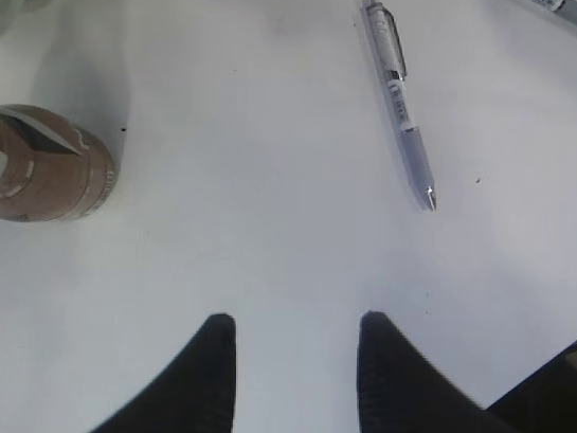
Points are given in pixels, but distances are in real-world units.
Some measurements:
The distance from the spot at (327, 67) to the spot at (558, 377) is 19.4 inches.
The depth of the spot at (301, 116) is 13.4 inches.
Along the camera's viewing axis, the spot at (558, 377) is 24.3 inches out.
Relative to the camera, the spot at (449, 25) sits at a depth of 13.7 inches.
